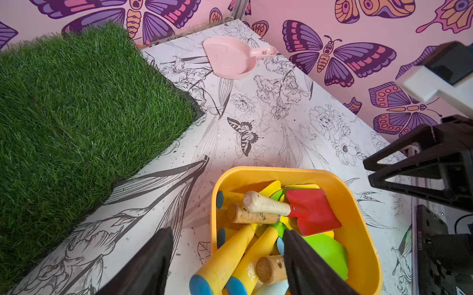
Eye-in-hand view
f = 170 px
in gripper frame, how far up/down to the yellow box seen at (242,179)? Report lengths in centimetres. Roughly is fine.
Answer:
down: 5
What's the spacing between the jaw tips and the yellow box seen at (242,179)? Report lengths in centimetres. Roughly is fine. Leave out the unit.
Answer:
13
